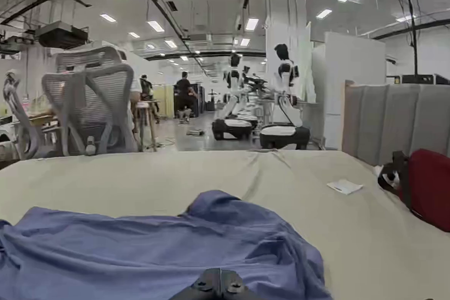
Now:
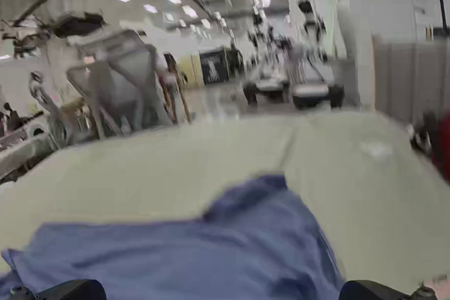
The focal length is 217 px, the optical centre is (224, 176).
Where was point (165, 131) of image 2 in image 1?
[132, 155]
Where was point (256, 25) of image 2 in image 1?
[232, 65]
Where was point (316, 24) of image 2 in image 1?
[290, 69]
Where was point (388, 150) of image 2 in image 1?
[356, 187]
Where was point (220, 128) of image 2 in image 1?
[188, 157]
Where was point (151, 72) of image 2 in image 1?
[125, 95]
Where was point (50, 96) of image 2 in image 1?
[22, 103]
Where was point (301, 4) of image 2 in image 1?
[278, 49]
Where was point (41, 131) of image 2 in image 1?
[6, 138]
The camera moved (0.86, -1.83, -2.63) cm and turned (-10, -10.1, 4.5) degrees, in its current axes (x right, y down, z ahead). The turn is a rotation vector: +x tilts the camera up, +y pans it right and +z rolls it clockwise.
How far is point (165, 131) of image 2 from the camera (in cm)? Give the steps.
Match in image 1: (132, 155)
Lens distortion: too large to triangulate
Estimated depth ≈ 104.7 cm
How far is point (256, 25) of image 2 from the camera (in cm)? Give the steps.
Match in image 1: (232, 65)
Lens distortion: too large to triangulate
Estimated depth ≈ 309.3 cm
